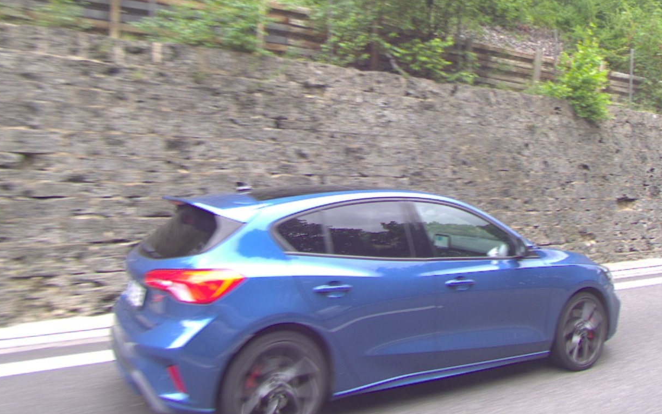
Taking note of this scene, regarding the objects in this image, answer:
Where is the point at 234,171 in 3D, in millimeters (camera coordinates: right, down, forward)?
(-1205, -430, 6772)

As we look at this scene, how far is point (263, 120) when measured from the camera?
7059 millimetres

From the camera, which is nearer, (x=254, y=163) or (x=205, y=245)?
(x=205, y=245)

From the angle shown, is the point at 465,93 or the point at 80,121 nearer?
the point at 80,121

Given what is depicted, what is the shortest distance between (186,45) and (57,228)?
4695 mm

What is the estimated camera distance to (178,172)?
20.8ft

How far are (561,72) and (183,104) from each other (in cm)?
811

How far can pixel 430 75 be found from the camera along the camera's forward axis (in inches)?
359

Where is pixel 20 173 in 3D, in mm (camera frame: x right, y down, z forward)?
(-3208, -337, 5674)

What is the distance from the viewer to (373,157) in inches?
307

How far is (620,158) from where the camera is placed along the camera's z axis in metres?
10.8

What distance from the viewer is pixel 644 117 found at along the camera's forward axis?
1154 cm

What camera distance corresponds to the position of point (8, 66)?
586 centimetres

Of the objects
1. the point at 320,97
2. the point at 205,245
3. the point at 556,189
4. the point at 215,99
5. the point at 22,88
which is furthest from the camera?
the point at 556,189

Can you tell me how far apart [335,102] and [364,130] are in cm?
58

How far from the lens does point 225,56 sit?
7.00 m

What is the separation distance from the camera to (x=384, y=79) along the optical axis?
816 centimetres

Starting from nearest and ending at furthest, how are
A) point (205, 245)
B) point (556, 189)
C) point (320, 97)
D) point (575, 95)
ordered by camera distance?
point (205, 245) < point (320, 97) < point (556, 189) < point (575, 95)

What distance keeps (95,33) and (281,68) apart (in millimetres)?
2311

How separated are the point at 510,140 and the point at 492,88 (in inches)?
36.8

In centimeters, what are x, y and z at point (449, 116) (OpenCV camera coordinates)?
(196, -143, 869)

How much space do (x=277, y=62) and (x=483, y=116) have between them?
12.7 feet

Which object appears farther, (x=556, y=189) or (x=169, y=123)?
(x=556, y=189)
